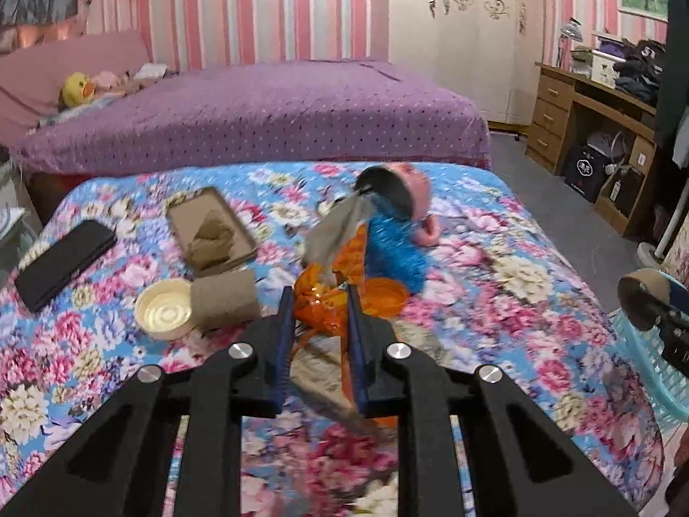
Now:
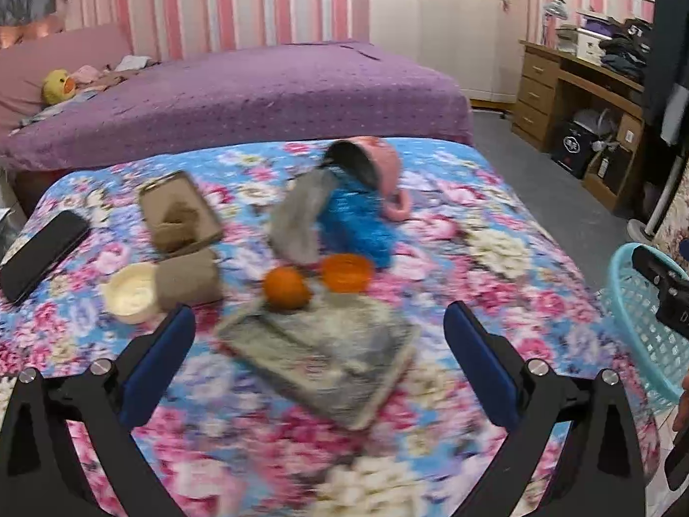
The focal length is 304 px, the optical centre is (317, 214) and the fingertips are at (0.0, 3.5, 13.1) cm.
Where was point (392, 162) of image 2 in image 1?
[425, 190]
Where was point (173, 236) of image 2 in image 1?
[208, 253]
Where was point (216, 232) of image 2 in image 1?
[250, 251]
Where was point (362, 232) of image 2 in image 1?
[399, 258]
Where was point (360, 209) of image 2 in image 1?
[395, 234]
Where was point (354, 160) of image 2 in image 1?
[390, 187]
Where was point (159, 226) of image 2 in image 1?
[194, 243]
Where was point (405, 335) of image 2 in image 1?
[439, 358]
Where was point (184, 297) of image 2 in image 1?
[225, 316]
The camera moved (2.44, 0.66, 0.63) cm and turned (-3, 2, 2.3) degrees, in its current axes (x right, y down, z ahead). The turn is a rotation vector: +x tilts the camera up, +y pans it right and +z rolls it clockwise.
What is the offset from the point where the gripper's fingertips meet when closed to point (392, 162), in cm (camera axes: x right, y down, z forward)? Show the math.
Match in image 1: (425, 190)
Lens distortion: too large to triangulate
Depth by eye ≈ 30.3 cm
Right of the camera ≈ 7.7 cm
Down from the camera ≈ -5.3 cm
From the fingertips = (right, down, depth) - fingertips = (7.7, -5.3, 30.3) - (0.0, 3.5, 13.1) = (7.7, -8.8, 17.2) cm
Is that point where the fingertips would close? no
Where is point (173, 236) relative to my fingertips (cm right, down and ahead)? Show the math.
Match in image 1: (208, 253)
Lens distortion: too large to triangulate
Depth by eye ≈ 25.8 cm
Right of the camera ≈ -13.3 cm
Down from the camera ≈ 2.0 cm
From the fingertips = (right, down, depth) - fingertips = (-13.3, 2.0, 25.8) - (0.0, 3.5, 13.1) = (-13.3, -1.5, 12.7) cm
Is that point where the fingertips would close? no
